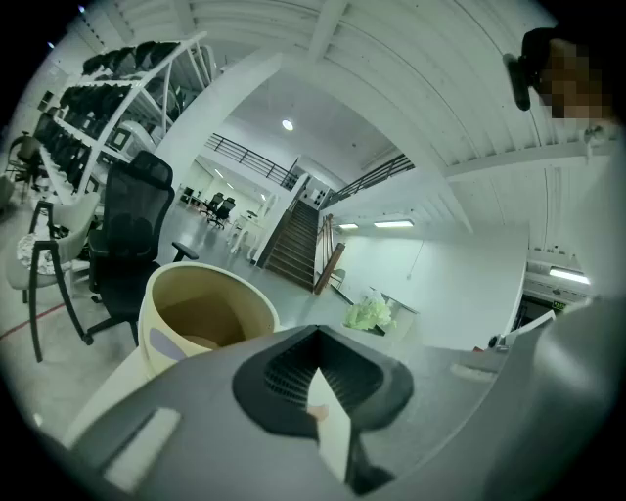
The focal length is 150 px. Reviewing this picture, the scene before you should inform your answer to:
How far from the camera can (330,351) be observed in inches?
3.46

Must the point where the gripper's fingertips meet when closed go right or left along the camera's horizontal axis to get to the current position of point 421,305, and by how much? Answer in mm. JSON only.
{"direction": "right", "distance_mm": 1750}

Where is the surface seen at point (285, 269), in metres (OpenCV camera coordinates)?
(-0.632, 0.373, 3.102)

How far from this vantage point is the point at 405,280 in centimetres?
256.6

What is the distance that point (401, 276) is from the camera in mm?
2687

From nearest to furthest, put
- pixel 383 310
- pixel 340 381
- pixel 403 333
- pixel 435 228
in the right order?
pixel 340 381 → pixel 383 310 → pixel 403 333 → pixel 435 228

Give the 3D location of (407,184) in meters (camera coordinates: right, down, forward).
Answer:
(1.512, -1.108, 2.054)

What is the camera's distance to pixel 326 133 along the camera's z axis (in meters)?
4.432

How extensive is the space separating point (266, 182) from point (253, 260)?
13.020 feet

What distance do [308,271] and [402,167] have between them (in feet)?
10.011

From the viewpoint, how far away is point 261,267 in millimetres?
2775

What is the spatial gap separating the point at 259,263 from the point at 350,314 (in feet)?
8.348

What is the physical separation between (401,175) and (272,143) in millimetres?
5336

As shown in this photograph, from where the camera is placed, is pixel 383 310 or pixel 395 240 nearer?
pixel 383 310

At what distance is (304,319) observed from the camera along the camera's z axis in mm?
1806

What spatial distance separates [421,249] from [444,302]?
117.3 cm

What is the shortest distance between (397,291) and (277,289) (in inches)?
88.06

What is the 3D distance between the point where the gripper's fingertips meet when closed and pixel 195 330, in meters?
0.267

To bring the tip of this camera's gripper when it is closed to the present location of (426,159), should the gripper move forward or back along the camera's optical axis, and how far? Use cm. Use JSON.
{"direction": "forward", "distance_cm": 121.5}

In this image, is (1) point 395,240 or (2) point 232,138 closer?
(1) point 395,240

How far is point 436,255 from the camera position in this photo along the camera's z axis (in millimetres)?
2203

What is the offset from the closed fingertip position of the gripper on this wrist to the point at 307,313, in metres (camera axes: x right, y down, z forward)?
(-0.109, 0.827, 1.905)

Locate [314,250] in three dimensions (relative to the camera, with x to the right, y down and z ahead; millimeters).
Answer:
(-5, -32, 3940)

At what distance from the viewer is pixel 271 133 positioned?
4.925m

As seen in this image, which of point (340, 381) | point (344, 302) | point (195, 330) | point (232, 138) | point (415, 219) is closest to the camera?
point (340, 381)

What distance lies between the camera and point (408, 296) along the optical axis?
235.0cm

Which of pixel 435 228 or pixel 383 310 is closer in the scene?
pixel 383 310
